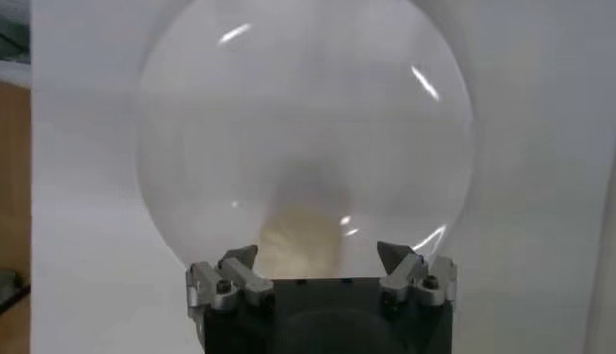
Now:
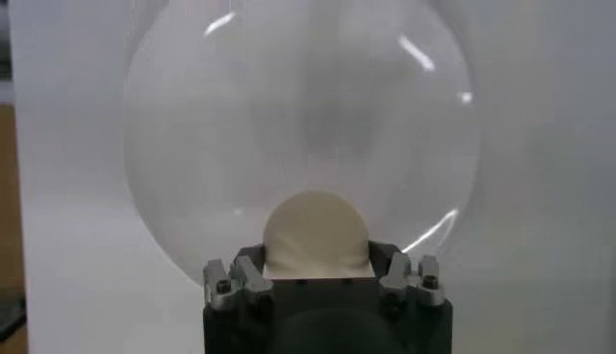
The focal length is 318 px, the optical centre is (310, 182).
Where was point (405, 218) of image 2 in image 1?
[398, 226]
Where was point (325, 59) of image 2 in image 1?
[333, 69]
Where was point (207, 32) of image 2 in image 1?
[222, 35]
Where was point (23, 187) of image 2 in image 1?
[36, 171]
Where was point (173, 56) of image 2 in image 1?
[188, 56]
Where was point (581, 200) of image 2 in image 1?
[567, 220]
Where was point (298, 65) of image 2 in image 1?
[307, 73]
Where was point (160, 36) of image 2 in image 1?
[177, 36]
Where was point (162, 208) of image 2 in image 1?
[167, 200]
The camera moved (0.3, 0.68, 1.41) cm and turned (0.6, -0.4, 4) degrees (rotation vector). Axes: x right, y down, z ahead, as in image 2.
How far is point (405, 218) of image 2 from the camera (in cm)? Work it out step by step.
Same point in image 1: (398, 226)
Lens distortion: small
With the camera's turn undone = (398, 226) rotated by (-0.6, 0.4, -4) degrees = (404, 223)
Shift in y = 223 - 218 = 5 px, too small to triangulate
Depth by eye ~ 31.4 cm
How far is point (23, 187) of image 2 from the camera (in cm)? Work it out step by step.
Same point in image 1: (36, 171)
Lens distortion: small
With the camera's turn undone = (36, 171) rotated by (-0.6, 0.4, -4) degrees = (40, 193)
Shift in x = 40 - 23 = 17 px
Pixels from centre = 40 - 310 = -270 px
Depth = (focal length * move right - pixels from centre * move ahead) / shift = (318 * 0.3 - (-270) * 1.41) / 17 = (95.4 - (-380.7)) / 17 = 476.1 / 17 = 28.0 cm
